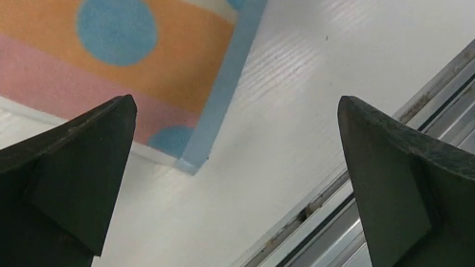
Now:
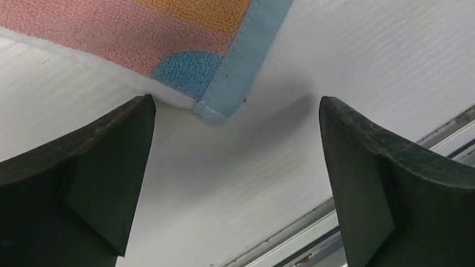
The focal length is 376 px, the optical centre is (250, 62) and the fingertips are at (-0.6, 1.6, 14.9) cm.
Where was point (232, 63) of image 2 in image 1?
[199, 132]
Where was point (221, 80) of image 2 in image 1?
[193, 143]
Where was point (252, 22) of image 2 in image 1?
[210, 105]
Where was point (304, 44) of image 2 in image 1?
[243, 118]
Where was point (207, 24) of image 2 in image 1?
[183, 108]
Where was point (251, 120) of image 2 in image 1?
[212, 172]
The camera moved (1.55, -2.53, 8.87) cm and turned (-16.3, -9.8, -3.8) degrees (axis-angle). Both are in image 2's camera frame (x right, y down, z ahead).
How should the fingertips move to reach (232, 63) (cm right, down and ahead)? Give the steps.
Match in image 1: (199, 132)
Lens distortion: small
Corrected for the turn = (199, 132) rotated by (16.3, 9.8, 3.8) degrees = (263, 22)
Shift in y = 22 - 63 = -41 px
Pixels from centre = 22 - 62 = -40 px
Depth = (focal length * move down - pixels from centre * move ahead) / shift = (376 * (-2.53) - (-40) * 8.87) / (-41) = (-951.28 - (-354.8)) / (-41) = -596.48 / (-41) = 14.5 cm
Right of the camera = (x - centre x) * depth / focal length = (232 - 250) * 14.5 / 376 = -0.7 cm
Down from the camera = (y - centre y) * depth / focal length = (63 - 62) * 14.5 / 376 = 0.0 cm
From the fingertips = (right, down, depth) - fingertips = (-0.7, 0.0, 14.5) - (-0.6, 1.6, 14.9) = (-0.1, -1.6, -0.4) cm
Would closing now pinch that exact spot? maybe
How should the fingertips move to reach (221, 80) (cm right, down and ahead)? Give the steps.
Match in image 1: (193, 143)
Lens distortion: small
Corrected for the turn = (193, 143) rotated by (16.3, 9.8, 3.8) degrees = (257, 33)
Shift in y = 33 - 80 = -47 px
Pixels from centre = 33 - 62 = -29 px
Depth = (focal length * move down - pixels from centre * move ahead) / shift = (376 * (-2.53) - (-29) * 8.87) / (-47) = (-951.28 - (-257.23)) / (-47) = -694.05 / (-47) = 14.8 cm
Right of the camera = (x - centre x) * depth / focal length = (221 - 250) * 14.8 / 376 = -1.1 cm
Down from the camera = (y - centre y) * depth / focal length = (80 - 62) * 14.8 / 376 = 0.7 cm
From the fingertips = (right, down, depth) - fingertips = (-1.1, 0.7, 14.8) - (-0.6, 1.6, 14.9) = (-0.5, -0.9, -0.1) cm
Would closing now pinch that exact spot? maybe
